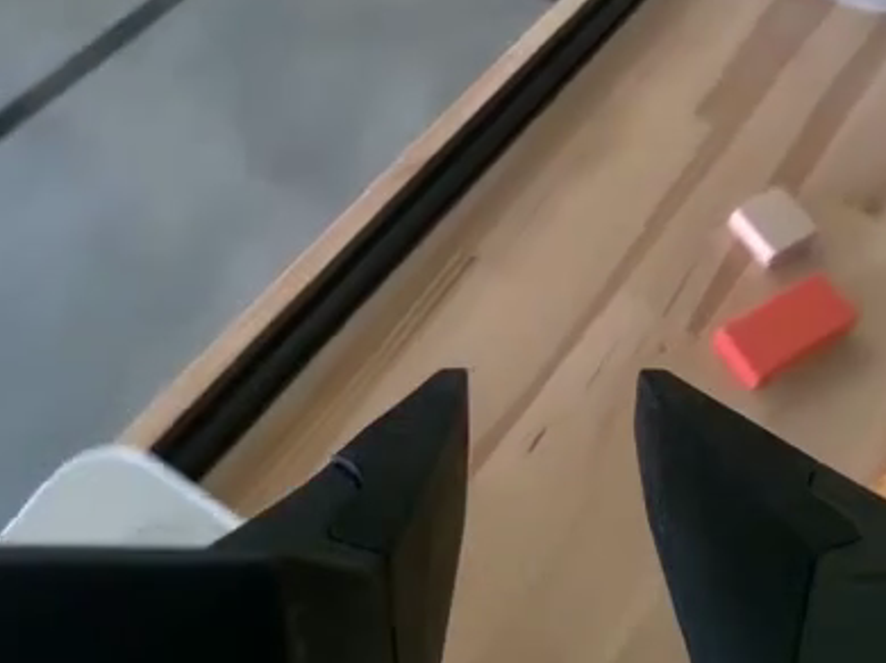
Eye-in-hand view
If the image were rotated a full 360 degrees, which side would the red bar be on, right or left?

Right.

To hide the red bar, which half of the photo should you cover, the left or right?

Right.

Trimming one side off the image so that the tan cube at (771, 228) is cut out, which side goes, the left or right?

Right.

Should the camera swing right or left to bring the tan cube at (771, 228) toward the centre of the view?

Right.

